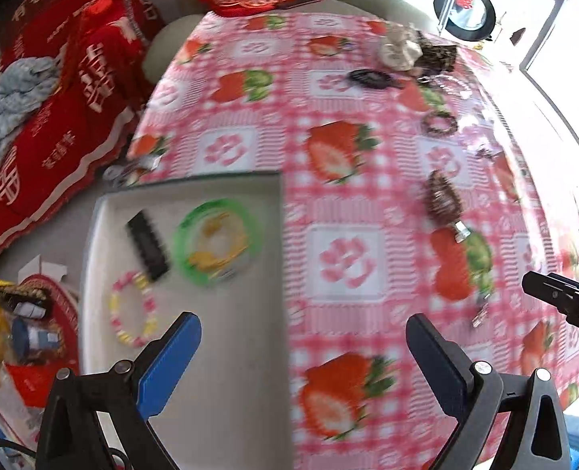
Q1. Is it pixel (478, 262) or pixel (387, 126) that's closer to the camera?
(A) pixel (478, 262)
(B) pixel (387, 126)
A1. A

Q2. Range to pixel (478, 71)?
(A) 674 mm
(B) 317 mm
A2. B

Q3. What's the camera's distance to pixel (242, 250)?
(A) 42 mm
(B) 92 mm
(C) 425 mm
(D) 197 mm
A3. D

Q4. i need the depth for pixel (173, 173)
(A) 457 mm
(B) 143 mm
(C) 256 mm
(D) 815 mm
A4. C

Q5. What's the z-distance of pixel (448, 281) from the camera?
(A) 199 mm
(B) 131 mm
(C) 86 mm
A5. A

Q6. depth from camera for pixel (324, 234)
(A) 368 mm
(B) 220 mm
(C) 1022 mm
(D) 613 mm
A6. B

Q7. Measure pixel (324, 234) to pixel (387, 126), straight line.
(A) 77 mm
(B) 159 mm
A7. B

